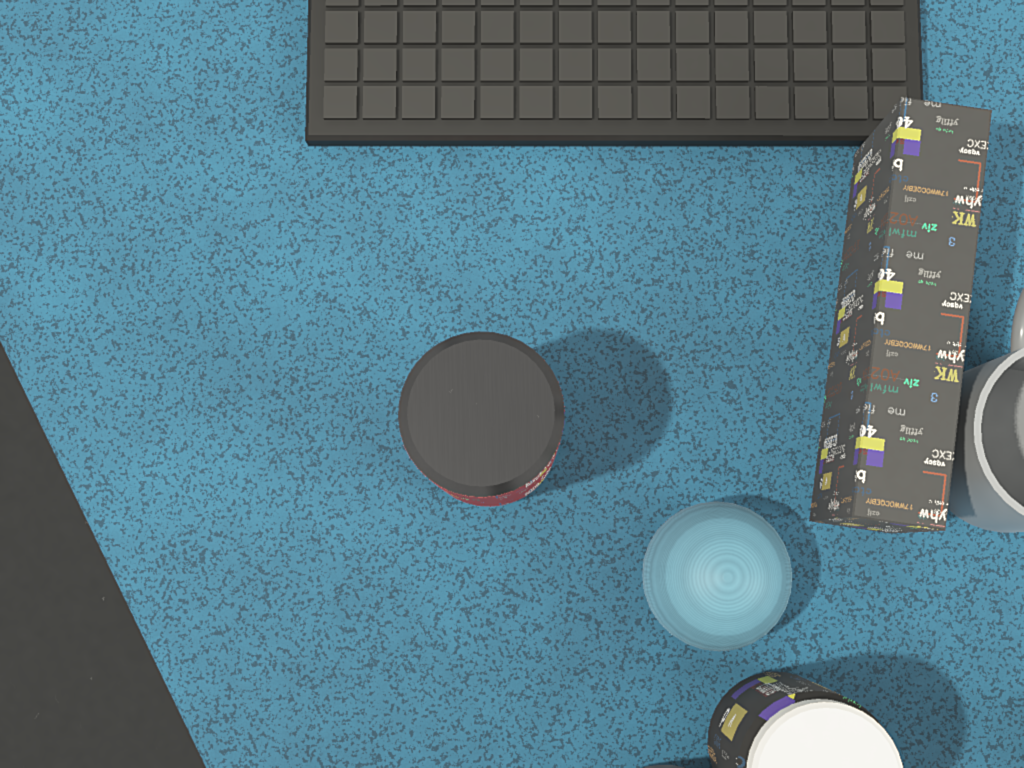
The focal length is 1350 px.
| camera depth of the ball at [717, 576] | 0.578 m |
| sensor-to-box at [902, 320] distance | 0.571 m |
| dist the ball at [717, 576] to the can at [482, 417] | 0.130 m |
